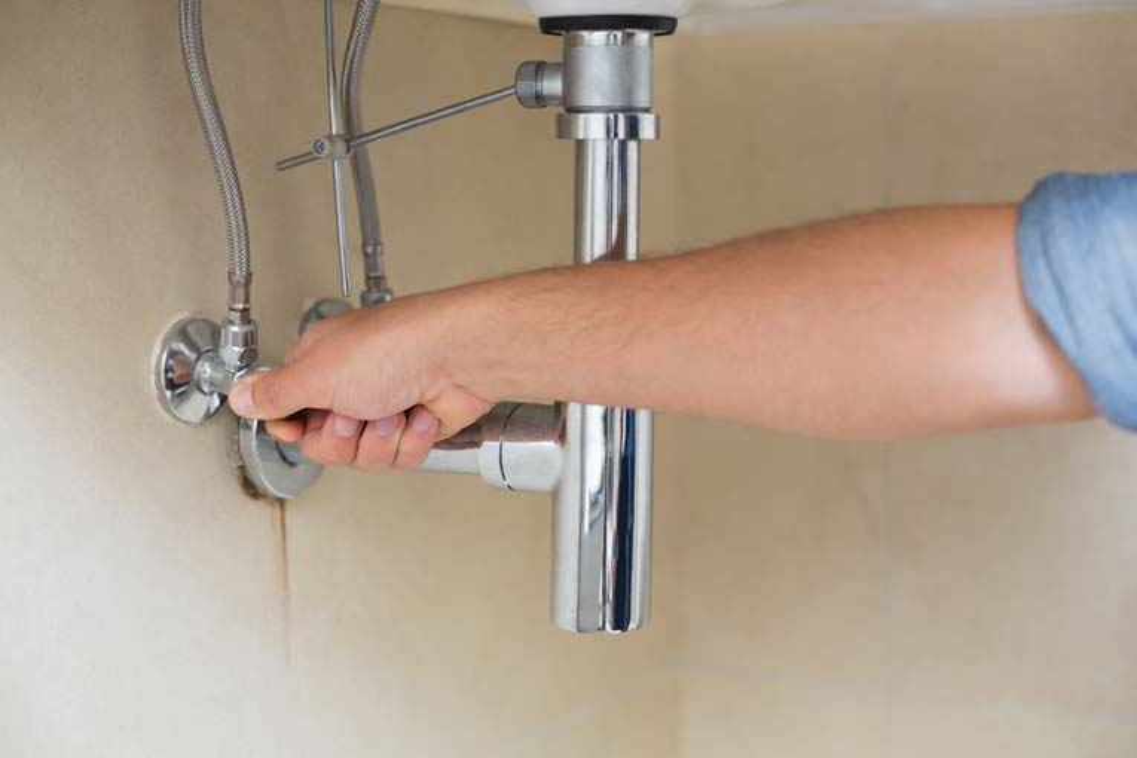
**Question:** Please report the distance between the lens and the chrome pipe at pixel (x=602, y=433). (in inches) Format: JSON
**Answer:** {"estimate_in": 44.1}

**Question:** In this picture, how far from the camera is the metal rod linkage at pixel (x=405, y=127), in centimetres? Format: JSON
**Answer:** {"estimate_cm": 113.4}

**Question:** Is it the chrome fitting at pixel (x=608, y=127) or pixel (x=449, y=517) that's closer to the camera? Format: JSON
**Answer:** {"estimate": "chrome fitting at pixel (x=608, y=127)"}

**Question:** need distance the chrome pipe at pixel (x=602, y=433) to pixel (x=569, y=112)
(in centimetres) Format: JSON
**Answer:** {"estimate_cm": 15.3}

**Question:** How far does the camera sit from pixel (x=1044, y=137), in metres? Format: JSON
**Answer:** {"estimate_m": 1.453}

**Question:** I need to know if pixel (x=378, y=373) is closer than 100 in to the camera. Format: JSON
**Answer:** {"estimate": true}

